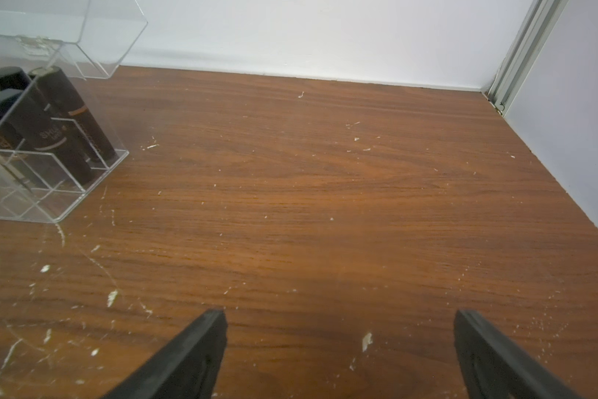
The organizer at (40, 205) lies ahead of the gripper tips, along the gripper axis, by 0.113 metres.
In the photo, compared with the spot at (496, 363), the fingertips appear higher.
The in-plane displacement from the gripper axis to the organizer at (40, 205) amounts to 0.246 metres to the left and 0.023 metres down.
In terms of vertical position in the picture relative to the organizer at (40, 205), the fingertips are further down.
